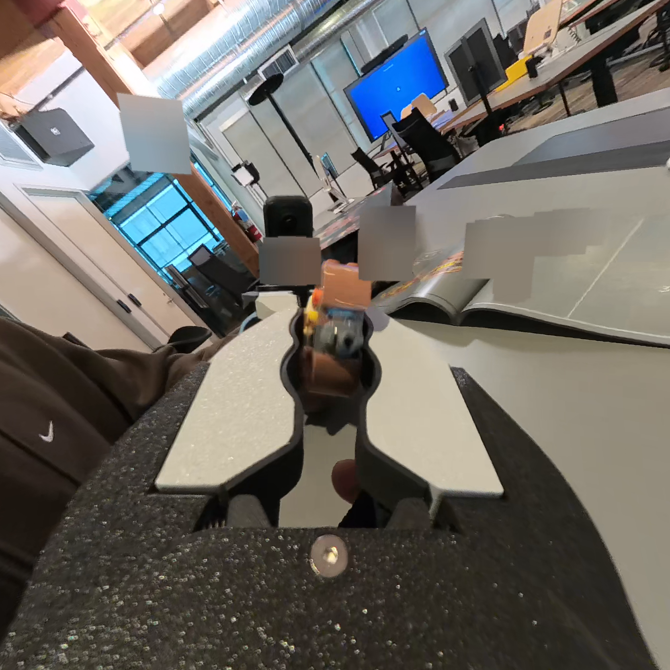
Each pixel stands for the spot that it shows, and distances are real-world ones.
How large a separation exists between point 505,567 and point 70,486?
33.0 centimetres

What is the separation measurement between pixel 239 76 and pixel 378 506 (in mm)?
5782

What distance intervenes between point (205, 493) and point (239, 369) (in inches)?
1.44

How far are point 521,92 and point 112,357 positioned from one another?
262.2cm

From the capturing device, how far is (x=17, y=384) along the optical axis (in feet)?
0.91

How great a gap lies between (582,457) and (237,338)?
169 mm

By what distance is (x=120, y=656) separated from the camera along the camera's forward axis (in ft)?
0.13

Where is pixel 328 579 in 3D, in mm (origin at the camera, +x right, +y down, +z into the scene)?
(-1, 36, 49)

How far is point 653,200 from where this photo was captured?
272 millimetres

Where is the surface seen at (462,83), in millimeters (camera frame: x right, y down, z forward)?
(708, -1409, 1803)

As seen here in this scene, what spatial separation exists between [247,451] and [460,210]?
0.56 meters

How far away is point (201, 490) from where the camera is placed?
6.3 centimetres

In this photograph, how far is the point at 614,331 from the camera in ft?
0.63

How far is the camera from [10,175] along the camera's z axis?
2690 mm

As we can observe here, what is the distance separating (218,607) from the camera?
45mm

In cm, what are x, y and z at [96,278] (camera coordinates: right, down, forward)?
(-216.3, -50.9, 287.1)

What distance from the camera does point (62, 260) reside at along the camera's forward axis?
2731 mm

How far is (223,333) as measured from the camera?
405.8cm
